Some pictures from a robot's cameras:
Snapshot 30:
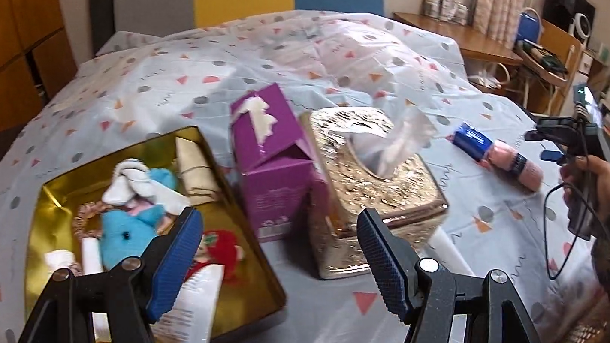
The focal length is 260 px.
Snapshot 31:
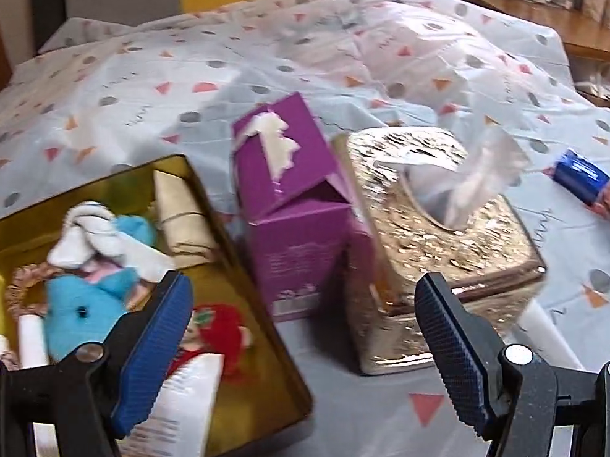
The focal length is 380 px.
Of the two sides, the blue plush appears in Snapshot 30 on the left.
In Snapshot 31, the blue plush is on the left.
